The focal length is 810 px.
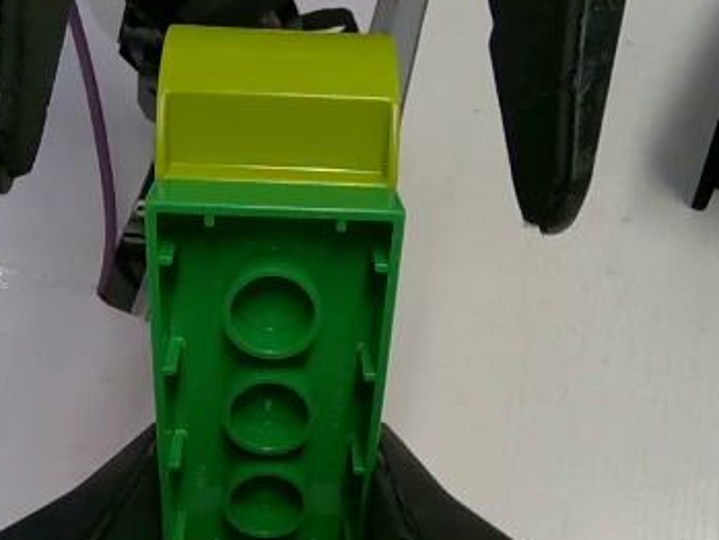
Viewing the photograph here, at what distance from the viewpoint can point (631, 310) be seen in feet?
1.418

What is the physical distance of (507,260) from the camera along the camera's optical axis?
1.512ft

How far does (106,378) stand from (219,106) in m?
0.383

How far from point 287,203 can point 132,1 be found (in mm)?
322

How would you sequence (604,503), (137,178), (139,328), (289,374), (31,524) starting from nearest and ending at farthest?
(31,524) < (289,374) < (604,503) < (139,328) < (137,178)

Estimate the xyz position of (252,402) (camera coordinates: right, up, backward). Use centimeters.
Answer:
(-1.6, -2.0, -11.7)

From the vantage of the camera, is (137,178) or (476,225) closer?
(476,225)

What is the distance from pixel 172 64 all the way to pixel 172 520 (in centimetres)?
6.5

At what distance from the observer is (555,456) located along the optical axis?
39.5 cm

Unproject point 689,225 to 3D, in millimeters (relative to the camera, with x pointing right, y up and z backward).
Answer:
(179, 23, -455)

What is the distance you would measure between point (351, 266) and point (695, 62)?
474 millimetres

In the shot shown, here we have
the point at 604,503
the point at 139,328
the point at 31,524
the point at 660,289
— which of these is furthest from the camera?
the point at 139,328

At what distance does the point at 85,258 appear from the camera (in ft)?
1.670

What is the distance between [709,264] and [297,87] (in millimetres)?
385

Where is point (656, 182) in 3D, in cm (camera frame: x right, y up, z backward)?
(16.7, 4.8, -47.4)

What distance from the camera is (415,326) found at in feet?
1.465

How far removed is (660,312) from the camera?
1.407 feet

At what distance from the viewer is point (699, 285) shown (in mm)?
434

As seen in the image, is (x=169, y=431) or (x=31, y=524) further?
(x=169, y=431)

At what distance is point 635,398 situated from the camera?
0.405 m

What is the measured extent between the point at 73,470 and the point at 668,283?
1.104 ft

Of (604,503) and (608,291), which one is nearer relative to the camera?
(604,503)

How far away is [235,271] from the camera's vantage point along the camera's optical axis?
108 millimetres
